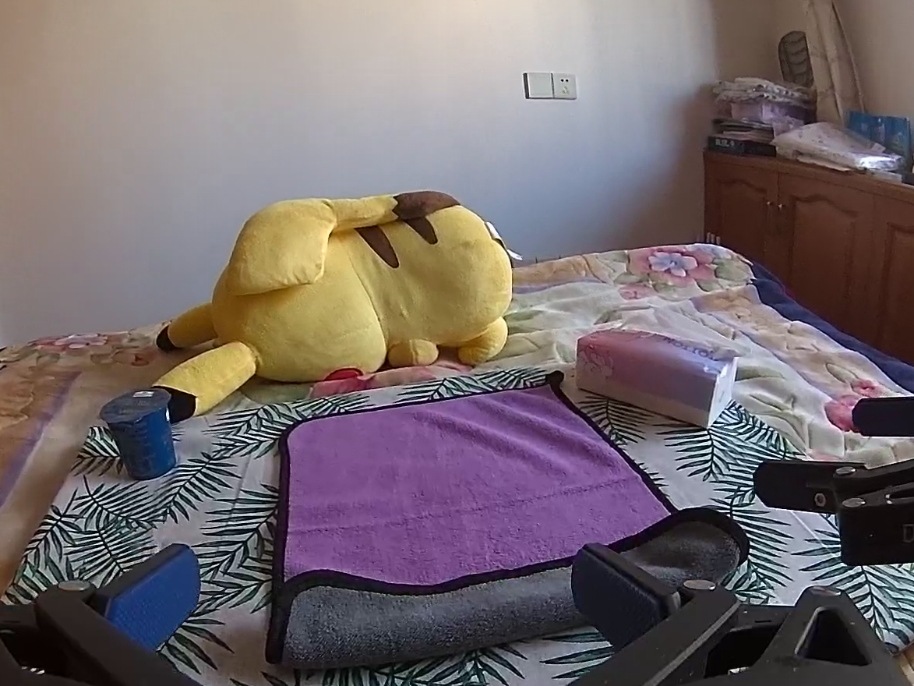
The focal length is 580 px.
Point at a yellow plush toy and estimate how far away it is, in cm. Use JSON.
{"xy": [338, 284], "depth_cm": 67.0}
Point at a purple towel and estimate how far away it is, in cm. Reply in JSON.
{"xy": [433, 527], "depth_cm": 39.8}
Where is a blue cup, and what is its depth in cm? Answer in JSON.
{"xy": [139, 425], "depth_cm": 46.7}
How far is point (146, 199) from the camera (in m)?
1.512
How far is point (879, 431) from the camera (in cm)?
20.4
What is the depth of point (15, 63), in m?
1.232
